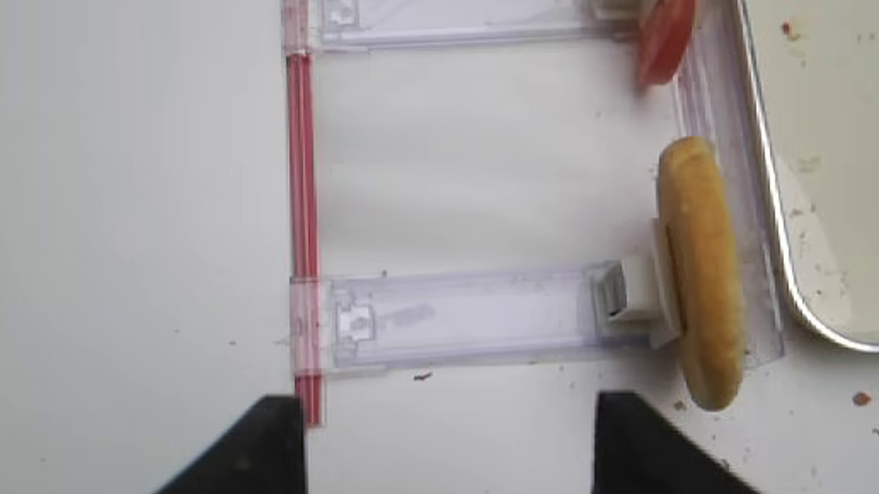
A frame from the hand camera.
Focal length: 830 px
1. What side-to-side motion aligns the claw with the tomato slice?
right: 8.5 cm
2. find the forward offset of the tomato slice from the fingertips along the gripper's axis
22.1 cm
